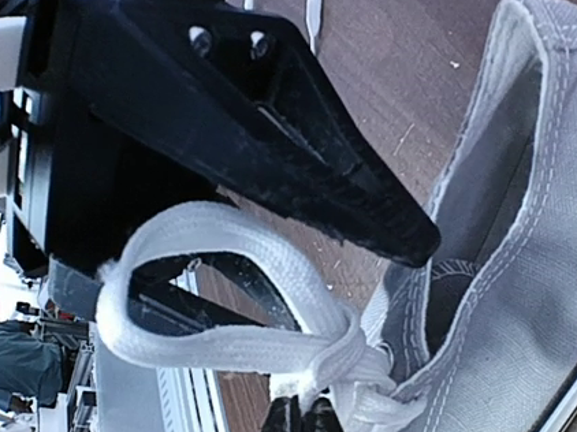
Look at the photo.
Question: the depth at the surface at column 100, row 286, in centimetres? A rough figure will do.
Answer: About 11 cm.

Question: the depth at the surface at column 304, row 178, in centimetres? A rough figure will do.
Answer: About 8 cm.

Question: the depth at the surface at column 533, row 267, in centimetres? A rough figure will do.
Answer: About 11 cm.

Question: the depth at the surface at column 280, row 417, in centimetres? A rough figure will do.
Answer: About 8 cm.

